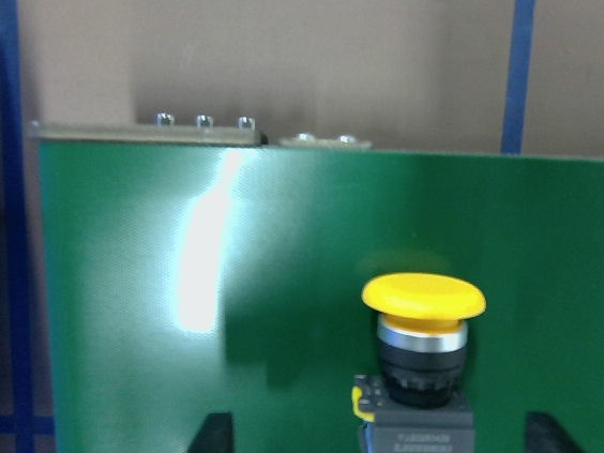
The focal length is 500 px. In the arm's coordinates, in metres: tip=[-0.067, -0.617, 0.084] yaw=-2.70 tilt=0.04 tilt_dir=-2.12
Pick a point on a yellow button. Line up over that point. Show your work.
Yellow button: pixel (403, 295)
Where the gripper would land: (381, 415)
Error right in the picture ≈ 0.009 m
Error up in the picture ≈ 0.039 m
Picture right, in the arm's axes = (cos(yaw), sin(yaw)) = (cos(-2.70), sin(-2.70)) = (-0.904, -0.427)
Picture up, in the arm's axes = (-sin(yaw), cos(yaw)) = (0.427, -0.904)
Move = error right * picture right + error up * picture up = 0.009 * (-0.904, -0.427) + 0.039 * (0.427, -0.904) = (0.009, -0.039) m
Goal = tip + move = (-0.067, -0.617) + (0.009, -0.039) = (-0.058, -0.656) m
Distance to move = sqrt(0.009^2 + (-0.039)^2) = 0.040 m
Already lined up (within 0.02 m)? 0.040 >= 0.02, so no
